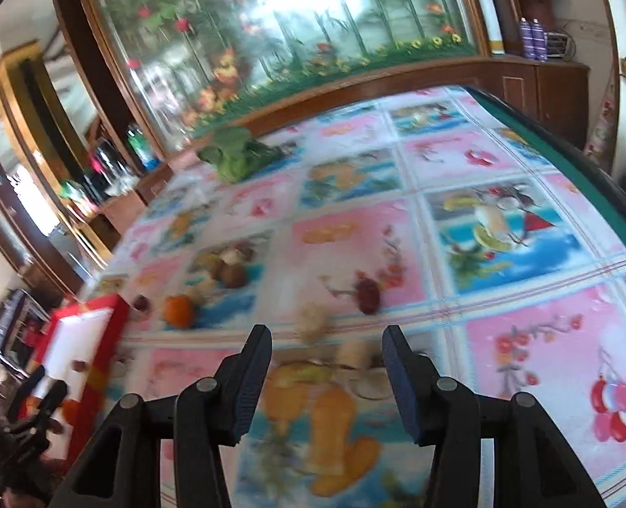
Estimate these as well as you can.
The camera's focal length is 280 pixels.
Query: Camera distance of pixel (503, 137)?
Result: Approx. 0.286 m
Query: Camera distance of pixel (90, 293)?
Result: Approx. 0.402 m
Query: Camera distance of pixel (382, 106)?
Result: Approx. 0.480 m
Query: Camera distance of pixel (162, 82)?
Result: Approx. 1.108 m
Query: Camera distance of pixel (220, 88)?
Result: Approx. 1.135 m
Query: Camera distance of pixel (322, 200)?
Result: Approx. 0.318 m
